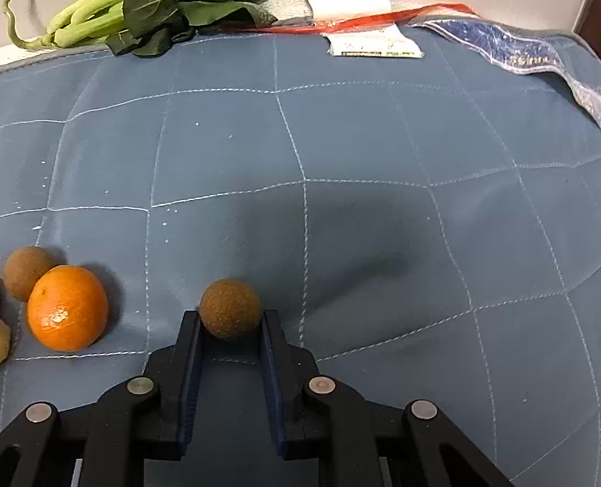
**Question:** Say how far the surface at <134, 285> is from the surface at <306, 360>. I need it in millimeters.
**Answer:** 73

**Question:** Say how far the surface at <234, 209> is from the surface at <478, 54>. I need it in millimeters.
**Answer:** 244

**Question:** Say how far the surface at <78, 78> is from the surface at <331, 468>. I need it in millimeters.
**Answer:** 256

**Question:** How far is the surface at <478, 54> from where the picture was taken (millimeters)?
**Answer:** 222

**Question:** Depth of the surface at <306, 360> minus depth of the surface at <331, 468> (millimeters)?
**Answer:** 40

